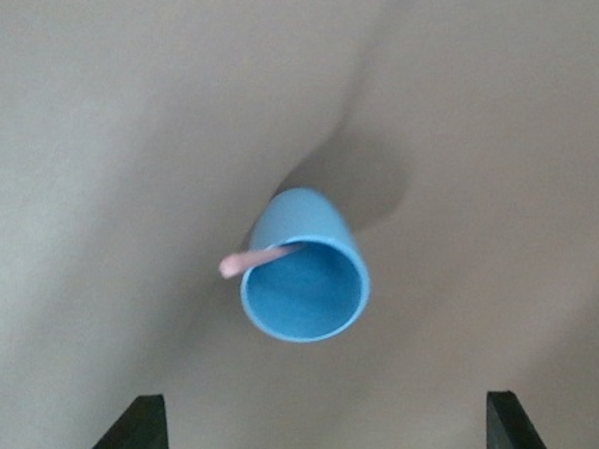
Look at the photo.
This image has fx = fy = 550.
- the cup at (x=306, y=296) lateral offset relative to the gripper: 0.028 m to the left
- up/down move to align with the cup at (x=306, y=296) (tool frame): 0.034 m down
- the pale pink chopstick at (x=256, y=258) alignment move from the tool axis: 0.045 m to the left, 0.015 m up
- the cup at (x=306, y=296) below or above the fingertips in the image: above
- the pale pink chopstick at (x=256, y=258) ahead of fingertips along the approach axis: 0.125 m
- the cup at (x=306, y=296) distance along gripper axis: 0.222 m
